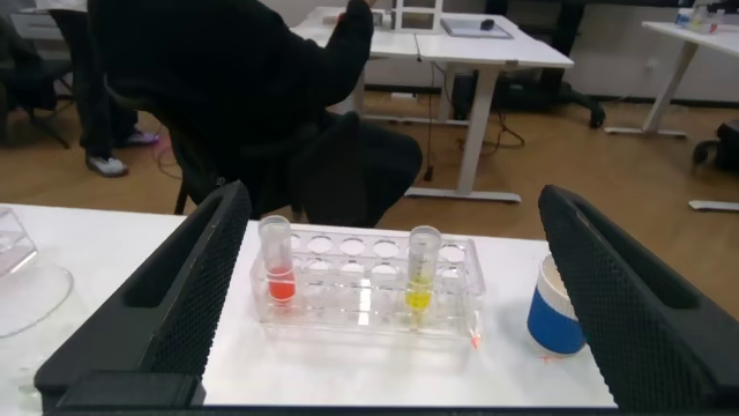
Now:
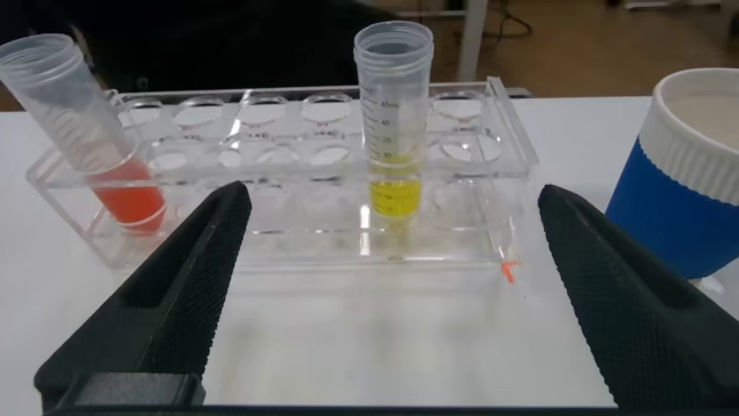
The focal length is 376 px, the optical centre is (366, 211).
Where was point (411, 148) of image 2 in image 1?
[429, 277]
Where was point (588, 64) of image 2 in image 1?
[571, 177]
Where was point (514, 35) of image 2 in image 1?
[509, 145]
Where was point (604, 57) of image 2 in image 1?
[585, 172]
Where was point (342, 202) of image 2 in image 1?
[386, 296]
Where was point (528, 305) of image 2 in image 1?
[483, 361]
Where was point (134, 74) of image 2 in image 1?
[214, 173]
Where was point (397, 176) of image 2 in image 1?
[421, 290]
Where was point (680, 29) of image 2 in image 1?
[650, 154]
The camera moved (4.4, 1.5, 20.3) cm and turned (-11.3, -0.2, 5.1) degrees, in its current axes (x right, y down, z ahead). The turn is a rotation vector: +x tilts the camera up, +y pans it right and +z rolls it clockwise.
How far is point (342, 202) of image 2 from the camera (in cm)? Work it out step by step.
Match in image 1: (386, 296)
Lens distortion: small
Corrected for the turn = (386, 296) rotated by (11.3, 0.2, -5.1) degrees = (391, 218)
Parallax in x = 391 - 342 = 49 px
Pixels from centre = 391 - 366 = 25 px
Depth = (focal length * move right - pixels from centre * move ahead) / parallax = (376 * 4.4 - 25 * 20.3) / 49 = (1654.4 - 507.5) / 49 = 1146.9 / 49 = 23.4 cm
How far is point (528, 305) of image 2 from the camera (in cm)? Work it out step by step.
Match in image 1: (483, 361)
Lens distortion: small
Corrected for the turn = (483, 361) rotated by (11.3, 0.2, -5.1) degrees = (487, 270)
Parallax in x = 487 - 528 = -41 px
Pixels from centre = 487 - 366 = 121 px
Depth = (focal length * move right - pixels from centre * move ahead) / parallax = (376 * 4.4 - 121 * 20.3) / (-41) = (1654.4 - 2456.3) / (-41) = -801.9 / (-41) = 19.6 cm
